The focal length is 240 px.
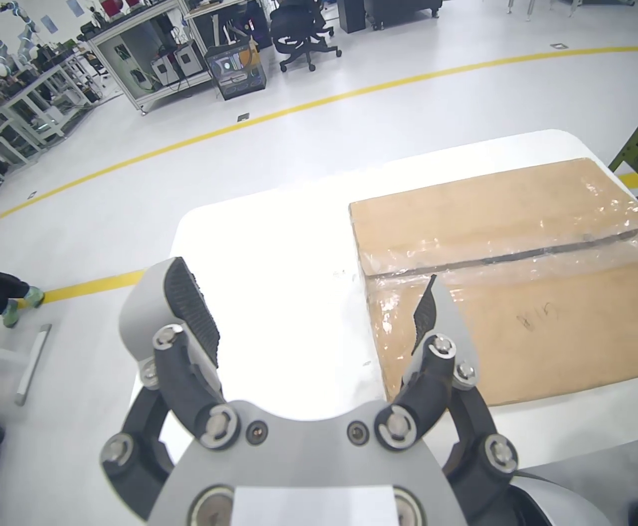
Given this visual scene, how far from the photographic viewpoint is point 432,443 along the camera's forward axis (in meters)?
0.295

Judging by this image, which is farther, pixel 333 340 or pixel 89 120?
pixel 89 120

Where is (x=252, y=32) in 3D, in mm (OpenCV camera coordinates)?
(-784, -3091, 2964)

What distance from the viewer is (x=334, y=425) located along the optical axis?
60 millimetres

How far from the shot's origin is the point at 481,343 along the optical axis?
0.200 metres

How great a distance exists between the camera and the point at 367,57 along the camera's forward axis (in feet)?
7.490

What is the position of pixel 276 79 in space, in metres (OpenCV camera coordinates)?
(-0.374, -1.979, 2.455)

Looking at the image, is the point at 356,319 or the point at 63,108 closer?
the point at 356,319

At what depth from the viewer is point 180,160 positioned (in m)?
2.025

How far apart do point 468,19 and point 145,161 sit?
12.291ft

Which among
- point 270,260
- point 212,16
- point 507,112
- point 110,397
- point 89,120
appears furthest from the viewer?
point 89,120

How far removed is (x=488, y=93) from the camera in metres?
1.590

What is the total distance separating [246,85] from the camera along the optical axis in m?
2.405

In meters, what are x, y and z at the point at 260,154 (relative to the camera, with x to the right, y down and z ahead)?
(-0.389, -0.854, 1.801)

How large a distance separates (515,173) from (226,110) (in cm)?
274.7

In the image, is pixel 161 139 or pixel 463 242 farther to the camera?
pixel 161 139

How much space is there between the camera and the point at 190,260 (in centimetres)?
56.0

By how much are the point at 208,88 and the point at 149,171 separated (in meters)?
1.487

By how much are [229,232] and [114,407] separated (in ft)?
3.687

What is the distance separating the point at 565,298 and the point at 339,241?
347 mm

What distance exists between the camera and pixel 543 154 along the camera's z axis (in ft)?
1.576

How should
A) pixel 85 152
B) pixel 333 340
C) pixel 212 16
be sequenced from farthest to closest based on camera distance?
pixel 85 152 → pixel 212 16 → pixel 333 340

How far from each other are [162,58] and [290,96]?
5.414 feet
